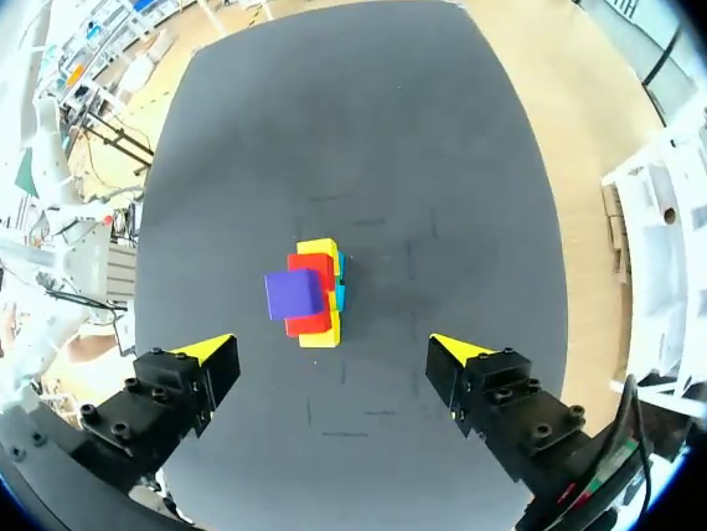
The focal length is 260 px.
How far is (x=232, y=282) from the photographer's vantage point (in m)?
0.325

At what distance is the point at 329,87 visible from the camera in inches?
13.41

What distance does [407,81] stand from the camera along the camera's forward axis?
0.324 meters

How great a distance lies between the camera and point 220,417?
30.6 cm

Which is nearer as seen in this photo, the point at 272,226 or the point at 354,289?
the point at 354,289

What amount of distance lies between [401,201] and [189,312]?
1.103 ft

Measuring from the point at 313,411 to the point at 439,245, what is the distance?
10.08 inches

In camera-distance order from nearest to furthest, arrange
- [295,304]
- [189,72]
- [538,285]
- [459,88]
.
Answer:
1. [295,304]
2. [538,285]
3. [459,88]
4. [189,72]

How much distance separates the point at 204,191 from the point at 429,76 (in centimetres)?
40.1

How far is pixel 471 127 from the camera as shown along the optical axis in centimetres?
30.3

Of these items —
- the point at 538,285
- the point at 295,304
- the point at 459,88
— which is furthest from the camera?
the point at 459,88

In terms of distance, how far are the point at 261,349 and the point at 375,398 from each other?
0.507 ft

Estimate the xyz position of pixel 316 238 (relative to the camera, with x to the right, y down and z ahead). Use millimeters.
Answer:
(-44, -32, 316)

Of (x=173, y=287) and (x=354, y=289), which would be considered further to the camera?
(x=173, y=287)

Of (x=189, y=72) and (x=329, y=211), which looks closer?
(x=329, y=211)

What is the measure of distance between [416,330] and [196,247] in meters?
0.324

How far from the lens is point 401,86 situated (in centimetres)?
32.4

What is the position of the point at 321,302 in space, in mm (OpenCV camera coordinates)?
(-20, 24, 167)

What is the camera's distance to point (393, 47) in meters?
0.334

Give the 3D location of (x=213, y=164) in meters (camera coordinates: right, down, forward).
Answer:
(-0.222, -0.159, 0.353)

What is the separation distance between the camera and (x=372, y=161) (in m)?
0.317

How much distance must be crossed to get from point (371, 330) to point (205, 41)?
2.684 meters

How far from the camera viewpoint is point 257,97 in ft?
1.175
